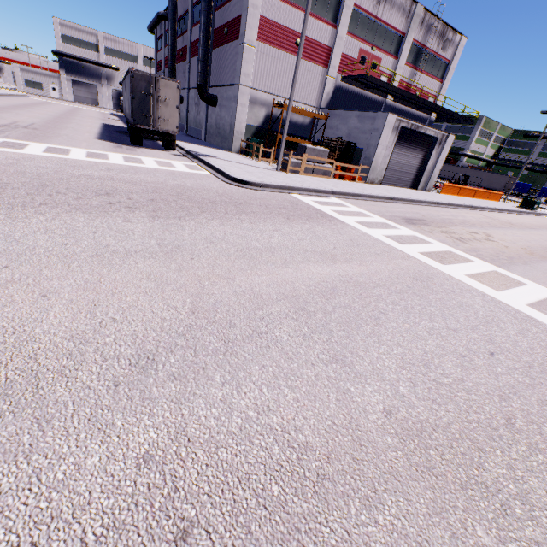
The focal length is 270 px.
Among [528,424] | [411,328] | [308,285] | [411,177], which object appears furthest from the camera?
[411,177]

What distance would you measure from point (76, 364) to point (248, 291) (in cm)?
240

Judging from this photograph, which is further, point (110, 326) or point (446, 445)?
point (110, 326)

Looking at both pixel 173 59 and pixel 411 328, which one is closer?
pixel 411 328

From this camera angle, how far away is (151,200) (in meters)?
7.77

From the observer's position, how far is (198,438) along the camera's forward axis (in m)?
2.23

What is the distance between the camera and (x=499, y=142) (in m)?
71.6

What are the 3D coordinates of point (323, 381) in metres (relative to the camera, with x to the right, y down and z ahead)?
(0.55, 1.20, 3.03)

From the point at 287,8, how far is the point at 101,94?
221ft

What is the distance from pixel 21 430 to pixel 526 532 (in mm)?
3893

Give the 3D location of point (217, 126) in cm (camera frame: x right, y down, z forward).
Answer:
(-532, -1402, 2600)

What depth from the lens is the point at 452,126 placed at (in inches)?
2724

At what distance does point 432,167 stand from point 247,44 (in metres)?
18.3

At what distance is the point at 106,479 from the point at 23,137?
55.4ft

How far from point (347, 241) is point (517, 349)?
4440 millimetres

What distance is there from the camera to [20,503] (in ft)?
5.54

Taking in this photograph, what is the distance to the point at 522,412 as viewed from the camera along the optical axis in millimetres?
3188

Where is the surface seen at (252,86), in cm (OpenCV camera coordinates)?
(-166, -1482, 2170)

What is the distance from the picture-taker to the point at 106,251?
184 inches

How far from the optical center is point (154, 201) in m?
7.74

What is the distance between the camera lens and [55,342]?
111 inches

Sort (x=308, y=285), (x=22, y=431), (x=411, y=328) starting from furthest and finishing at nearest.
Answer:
(x=308, y=285) → (x=411, y=328) → (x=22, y=431)
